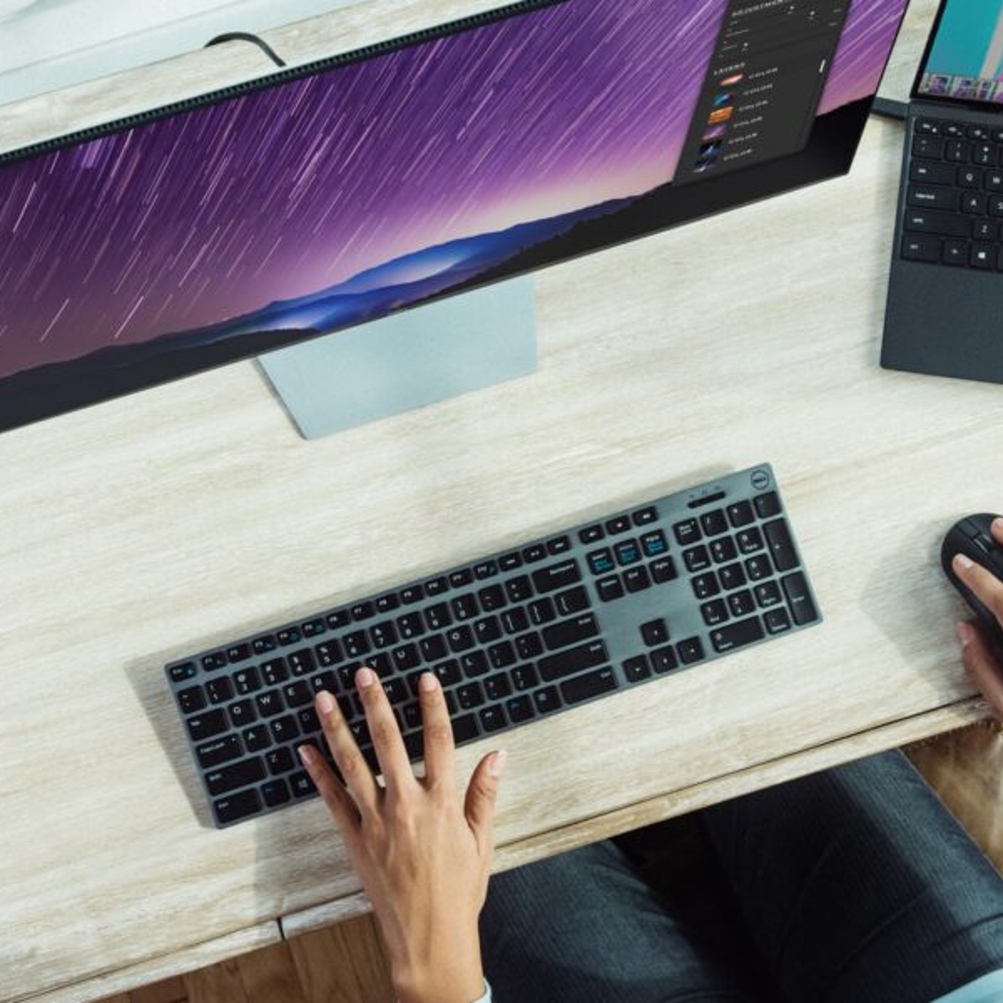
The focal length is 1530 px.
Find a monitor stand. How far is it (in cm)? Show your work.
Pixel: (408, 358)
Endpoints: (280, 398), (537, 320)
Apparent size = sqrt((537 - 280)**2 + (398 - 320)**2) = 269 px
Actual size ~ 18.1 cm
Depth = focal length * actual size / apparent size = 1530 * 18.1 / 269 = 102.9 cm
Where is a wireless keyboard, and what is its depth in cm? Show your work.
Pixel: (500, 636)
Endpoints: (189, 736), (794, 542)
Apparent size = sqrt((794 - 189)**2 + (736 - 542)**2) = 635 px
Actual size ~ 42.9 cm
Depth = focal length * actual size / apparent size = 1530 * 42.9 / 635 = 103.4 cm
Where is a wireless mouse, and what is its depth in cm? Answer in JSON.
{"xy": [1002, 569], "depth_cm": 101.7}
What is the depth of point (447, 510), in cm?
106.2
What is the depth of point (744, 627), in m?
1.034
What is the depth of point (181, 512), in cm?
106.1
